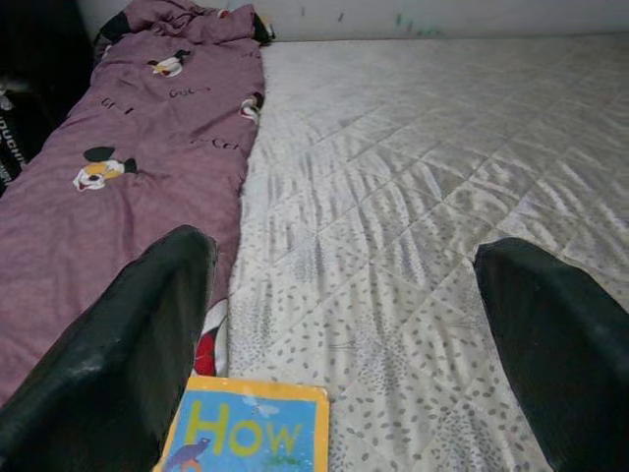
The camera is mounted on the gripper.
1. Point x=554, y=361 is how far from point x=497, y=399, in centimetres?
~40.4 cm
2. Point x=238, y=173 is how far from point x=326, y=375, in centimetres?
~39.5 cm
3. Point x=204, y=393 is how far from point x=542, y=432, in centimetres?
~38.0 cm
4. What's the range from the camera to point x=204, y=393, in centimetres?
~39.9 cm
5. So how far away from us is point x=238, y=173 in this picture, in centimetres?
~69.9 cm
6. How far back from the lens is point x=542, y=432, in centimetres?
~7.6 cm
